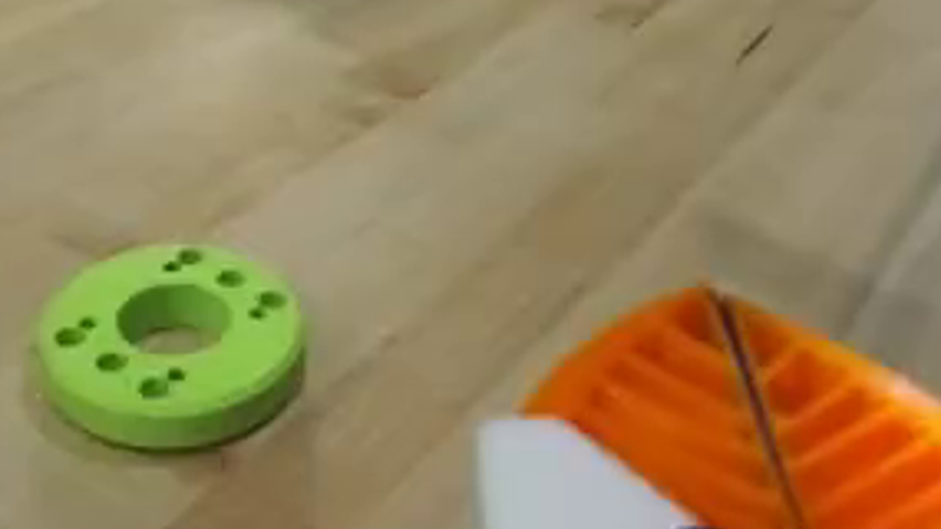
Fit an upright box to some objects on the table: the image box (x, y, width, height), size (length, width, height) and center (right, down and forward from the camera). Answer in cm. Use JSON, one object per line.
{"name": "green round disc", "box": [33, 245, 271, 205], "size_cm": [8.6, 8.4, 2.1], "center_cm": [-10.1, 3.0, 40.4]}

